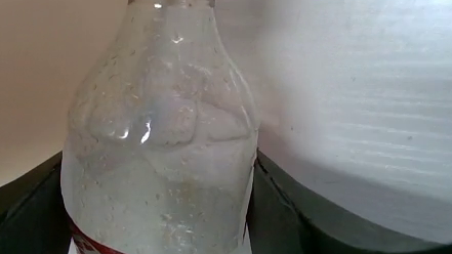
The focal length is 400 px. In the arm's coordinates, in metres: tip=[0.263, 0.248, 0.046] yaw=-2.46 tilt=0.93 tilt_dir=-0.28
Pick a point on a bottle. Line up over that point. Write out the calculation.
Bottle: at (158, 156)
Spot straight below the gripper: (214, 141)
Error right in the image ~ 0.030 m (as if seen from straight overhead; perspective puts the point's pixel left of the landing spot)
Error up in the image ~ 0.014 m (as if seen from straight overhead; perspective puts the point's pixel below the landing spot)
Image right, in the arm's axes = (cos(yaw), sin(yaw)) = (cos(-2.46), sin(-2.46)) = (-0.777, -0.630)
Image up, in the arm's axes = (-sin(yaw), cos(yaw)) = (0.630, -0.777)
Move = error right * image right + error up * image up = 0.030 * (-0.777, -0.630) + 0.014 * (0.630, -0.777) = (-0.014, -0.030) m
New position = tip + move = (0.263, 0.248) + (-0.014, -0.030) = (0.249, 0.218) m
Length of the move = sqrt((-0.014)**2 + (-0.030)**2) = 0.033 m
Lined up before the move (within 0.02 m)? 0.033 >= 0.02, so no
